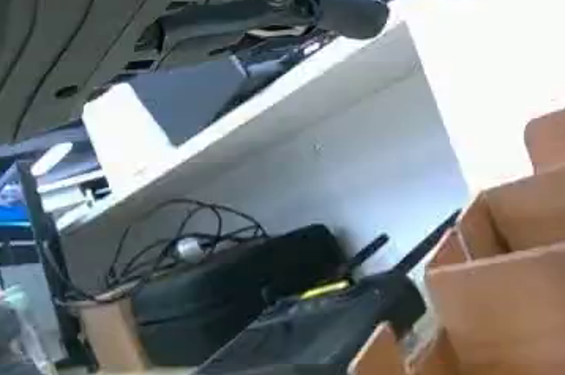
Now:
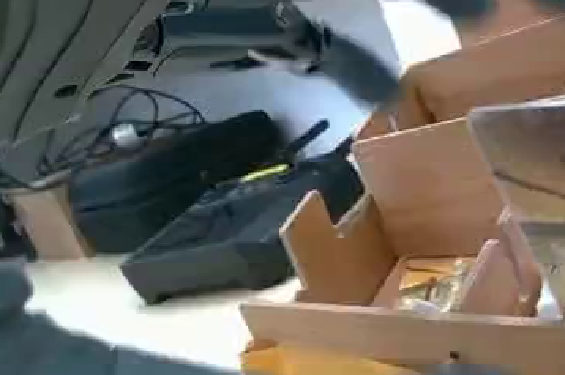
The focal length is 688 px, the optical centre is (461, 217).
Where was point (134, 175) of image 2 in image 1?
[196, 289]
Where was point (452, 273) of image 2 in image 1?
out of view
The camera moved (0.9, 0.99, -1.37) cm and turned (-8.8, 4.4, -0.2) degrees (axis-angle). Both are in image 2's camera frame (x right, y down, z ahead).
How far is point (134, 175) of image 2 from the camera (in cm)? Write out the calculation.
Same point in image 1: (196, 289)
Lens distortion: small
Corrected for the turn = (196, 289) rotated by (8.8, -4.4, 0.2) degrees = (134, 183)
Parallax in y = 183 − 175 = 8 px, too small to triangulate
Depth by eye ≈ 75.8 cm
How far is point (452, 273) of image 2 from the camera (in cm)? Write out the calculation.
Same point in image 1: out of view, so can't triangulate
Depth by eye ≈ 24.5 cm
